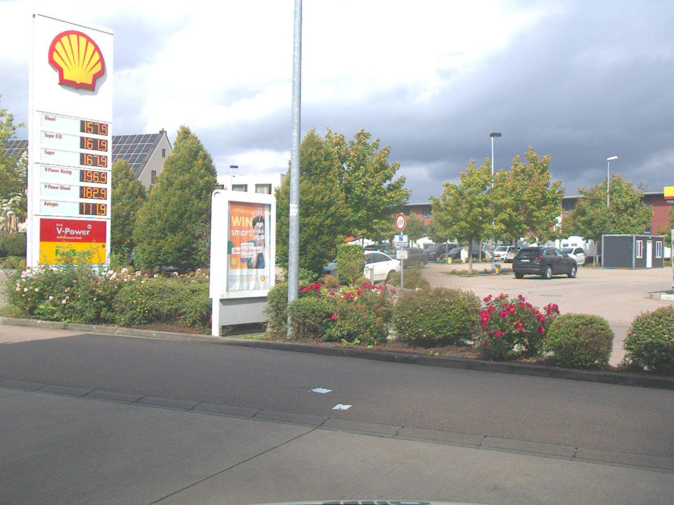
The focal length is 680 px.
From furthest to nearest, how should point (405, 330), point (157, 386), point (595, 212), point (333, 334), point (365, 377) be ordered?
point (595, 212)
point (333, 334)
point (405, 330)
point (365, 377)
point (157, 386)

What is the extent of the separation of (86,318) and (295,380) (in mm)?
7281

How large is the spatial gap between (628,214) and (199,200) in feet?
124

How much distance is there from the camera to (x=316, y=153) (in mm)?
26995

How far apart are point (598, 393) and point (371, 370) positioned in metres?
2.88

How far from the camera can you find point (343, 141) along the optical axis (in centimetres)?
3117

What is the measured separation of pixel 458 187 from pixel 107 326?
28.0 meters

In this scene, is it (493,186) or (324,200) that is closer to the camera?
(324,200)

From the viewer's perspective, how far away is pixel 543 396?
7.47 metres

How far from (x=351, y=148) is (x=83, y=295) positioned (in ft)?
66.7

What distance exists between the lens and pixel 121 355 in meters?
10.4

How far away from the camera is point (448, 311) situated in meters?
10.2

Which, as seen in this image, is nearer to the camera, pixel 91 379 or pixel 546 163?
pixel 91 379

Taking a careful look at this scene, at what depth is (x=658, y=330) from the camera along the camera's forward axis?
8330mm

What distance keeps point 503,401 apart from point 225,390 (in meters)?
3.09

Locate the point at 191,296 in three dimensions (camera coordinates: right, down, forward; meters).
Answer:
(-3.02, 0.86, 14.10)

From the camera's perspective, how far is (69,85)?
17.1 metres

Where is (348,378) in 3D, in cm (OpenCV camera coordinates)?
(14, 150, 849)

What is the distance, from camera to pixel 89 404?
7217mm

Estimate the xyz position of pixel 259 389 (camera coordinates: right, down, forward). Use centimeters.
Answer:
(-89, 150, 783)

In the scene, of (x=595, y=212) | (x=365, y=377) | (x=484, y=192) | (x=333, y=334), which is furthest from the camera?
(x=595, y=212)

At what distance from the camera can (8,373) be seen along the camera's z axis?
354 inches

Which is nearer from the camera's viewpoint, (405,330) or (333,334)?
(405,330)
